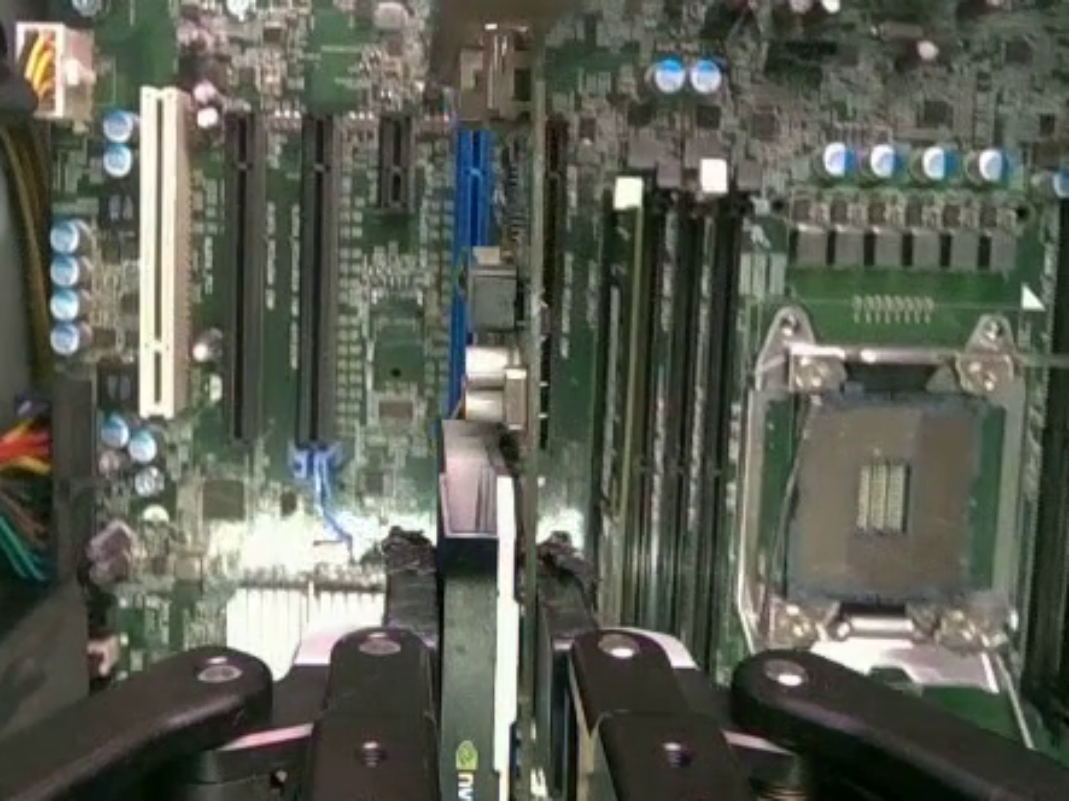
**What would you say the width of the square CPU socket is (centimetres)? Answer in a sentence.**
It measures about 4.9 cm.

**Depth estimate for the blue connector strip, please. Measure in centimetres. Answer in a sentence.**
The camera is 24.7 cm from the blue connector strip.

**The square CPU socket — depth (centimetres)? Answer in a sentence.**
The camera is 26.2 cm from the square CPU socket.

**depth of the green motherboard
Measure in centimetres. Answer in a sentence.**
I'd say 26.1 cm.

